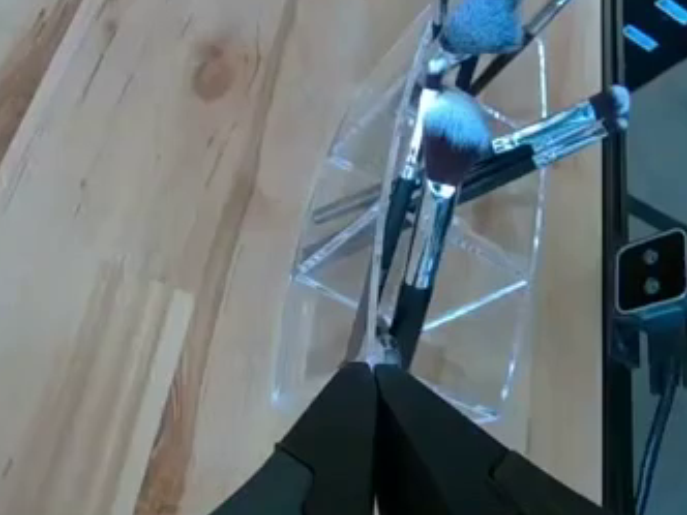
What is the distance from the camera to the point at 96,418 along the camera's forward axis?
24.1 centimetres

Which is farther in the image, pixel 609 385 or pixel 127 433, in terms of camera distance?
pixel 609 385

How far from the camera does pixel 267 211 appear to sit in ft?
1.013

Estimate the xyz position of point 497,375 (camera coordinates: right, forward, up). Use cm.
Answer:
(7.8, 34.1, -6.0)

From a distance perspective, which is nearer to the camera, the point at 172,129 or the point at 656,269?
the point at 172,129

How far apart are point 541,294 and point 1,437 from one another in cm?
27.5

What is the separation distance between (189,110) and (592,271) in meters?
0.249

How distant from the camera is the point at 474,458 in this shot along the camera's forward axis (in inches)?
2.85

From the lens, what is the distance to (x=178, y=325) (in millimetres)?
269

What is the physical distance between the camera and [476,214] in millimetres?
372

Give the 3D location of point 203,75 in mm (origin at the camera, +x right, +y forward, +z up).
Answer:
(-66, 318, 86)

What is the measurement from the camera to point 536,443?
1.114 ft

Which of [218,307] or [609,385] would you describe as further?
[609,385]

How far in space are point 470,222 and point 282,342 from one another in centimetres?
13.4

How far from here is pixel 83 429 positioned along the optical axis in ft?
0.779

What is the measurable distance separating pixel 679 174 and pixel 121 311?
2310mm

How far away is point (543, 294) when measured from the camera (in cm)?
37.4

